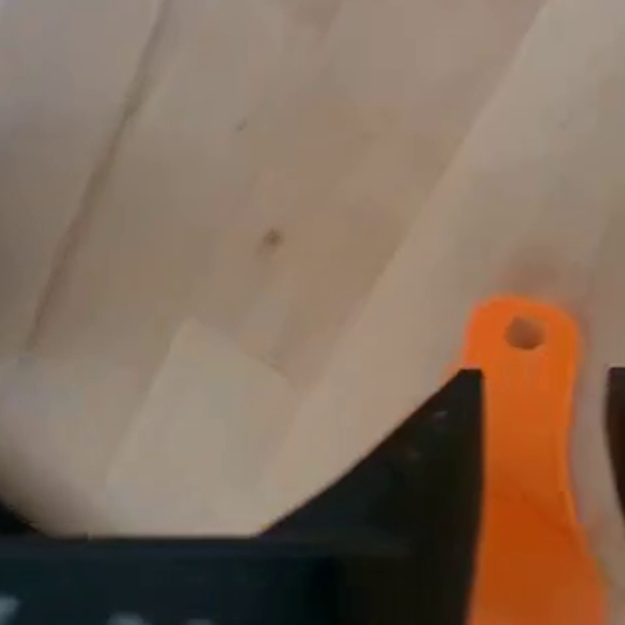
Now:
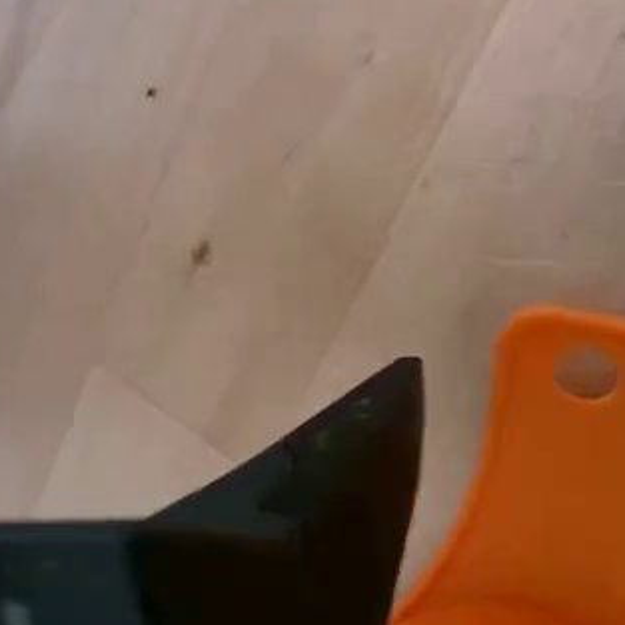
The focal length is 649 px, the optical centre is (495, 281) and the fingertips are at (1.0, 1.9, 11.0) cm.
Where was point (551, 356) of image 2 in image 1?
[504, 324]
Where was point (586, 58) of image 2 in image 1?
[540, 138]
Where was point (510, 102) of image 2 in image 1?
[491, 158]
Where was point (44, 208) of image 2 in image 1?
[159, 197]
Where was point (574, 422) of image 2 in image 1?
[515, 365]
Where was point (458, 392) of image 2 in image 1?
[443, 338]
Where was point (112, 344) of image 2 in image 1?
[204, 298]
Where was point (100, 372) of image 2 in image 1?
[193, 321]
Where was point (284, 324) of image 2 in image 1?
[328, 289]
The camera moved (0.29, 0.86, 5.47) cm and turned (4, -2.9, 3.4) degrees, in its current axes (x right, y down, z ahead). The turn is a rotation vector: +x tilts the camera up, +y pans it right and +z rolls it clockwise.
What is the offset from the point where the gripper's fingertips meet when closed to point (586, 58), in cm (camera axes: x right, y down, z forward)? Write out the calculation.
Match in image 1: (540, 138)
Lens distortion: small
With the camera's turn undone = (540, 138) rotated by (-4, 2.9, -3.4) degrees = (565, 181)
Shift in y = 181 - 58 = 123 px
Pixels from centre = 181 - 281 = -100 px
Depth = (focal length × move down - pixels from centre × move ahead) / shift = (649 × 0.86 - (-100) × 5.47) / 123 = (558.14 - (-547)) / 123 = 1105.14 / 123 = 9.0 cm
Right of the camera = (x - centre x) × depth / focal length = (586 - 495) × 9.0 / 649 = 1.3 cm
Down from the camera = (y - centre y) × depth / focal length = (58 - 281) × 9.0 / 649 = -3.1 cm
From the fingertips = (right, down, depth) - fingertips = (1.3, -3.1, 9.0) - (1.0, 1.9, 11.0) = (0.3, -5.0, -2.0) cm
Between the fingers? no
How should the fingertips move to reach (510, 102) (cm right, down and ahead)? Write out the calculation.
Match in image 1: (491, 158)
Lens distortion: small
With the camera's turn undone = (491, 158) rotated by (-4, 2.9, -3.4) degrees = (518, 204)
Shift in y = 204 - 102 = 102 px
Pixels from centre = 204 - 281 = -77 px
Depth = (focal length × move down - pixels from centre × move ahead) / shift = (649 × 0.86 - (-77) × 5.47) / 102 = (558.14 - (-421.19)) / 102 = 979.33 / 102 = 9.6 cm
Right of the camera = (x - centre x) × depth / focal length = (510 - 495) × 9.6 / 649 = 0.2 cm
Down from the camera = (y - centre y) × depth / focal length = (102 - 281) × 9.6 / 649 = -2.6 cm
From the fingertips = (right, down, depth) - fingertips = (0.2, -2.6, 9.6) - (1.0, 1.9, 11.0) = (-0.8, -4.5, -1.4) cm
Between the fingers? no
